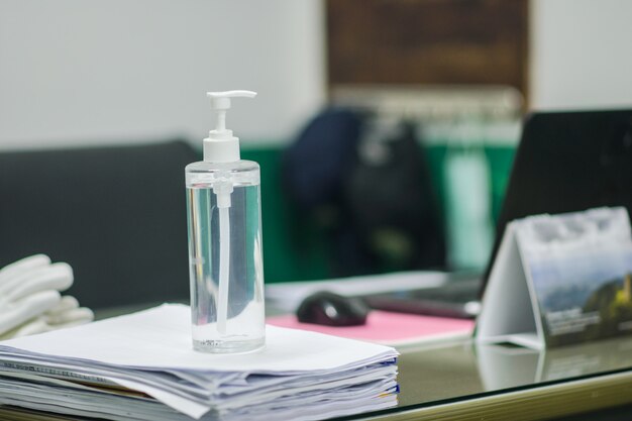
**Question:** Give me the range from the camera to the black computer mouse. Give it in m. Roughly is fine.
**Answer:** Roughly 1.8 m.

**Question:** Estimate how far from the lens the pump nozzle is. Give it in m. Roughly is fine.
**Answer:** Roughly 1.4 m.

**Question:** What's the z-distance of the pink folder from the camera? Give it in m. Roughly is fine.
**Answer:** Roughly 1.8 m.

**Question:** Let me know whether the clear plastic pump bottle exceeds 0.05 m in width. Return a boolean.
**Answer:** True

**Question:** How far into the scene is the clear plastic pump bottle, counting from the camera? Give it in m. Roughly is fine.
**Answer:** Roughly 1.4 m.

